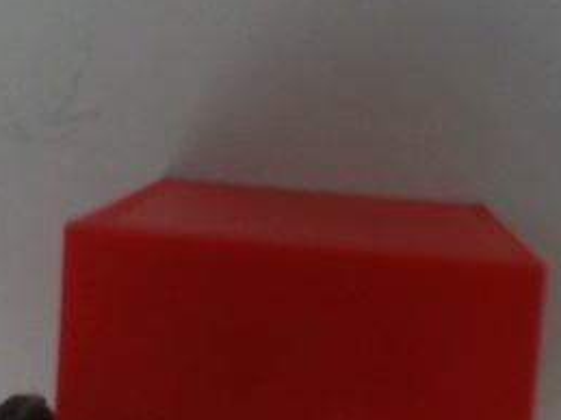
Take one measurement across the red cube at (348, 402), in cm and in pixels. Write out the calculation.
Actual size ≈ 4.9 cm
Edge pixels: (59, 385), (532, 413)
Apparent size = √((532 − 59)² + (413 − 385)²) = 474 px
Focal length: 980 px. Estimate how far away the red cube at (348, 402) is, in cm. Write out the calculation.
Distance = focal length × actual size ÷ apparent size = 980 × 4.9 ÷ 474 = 10.1 cm
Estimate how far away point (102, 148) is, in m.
0.148
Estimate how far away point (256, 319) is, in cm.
9.9
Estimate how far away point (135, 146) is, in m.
0.147
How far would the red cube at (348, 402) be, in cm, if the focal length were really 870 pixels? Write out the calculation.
Distance = focal length × actual size ÷ apparent size = 870 × 4.9 ÷ 474 = 9.0 cm
